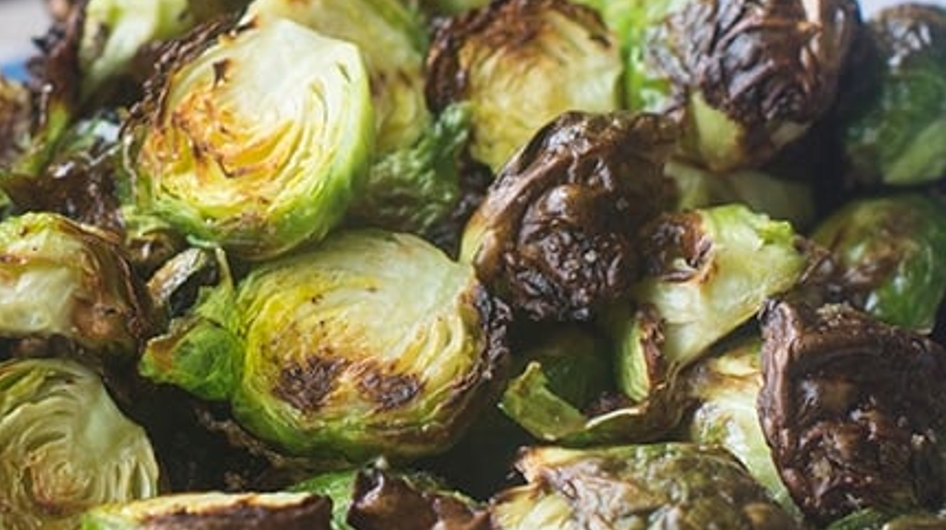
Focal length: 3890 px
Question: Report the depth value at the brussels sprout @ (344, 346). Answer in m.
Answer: Roughly 0.411 metres

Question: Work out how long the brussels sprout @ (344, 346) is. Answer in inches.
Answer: Roughly 1.5 inches

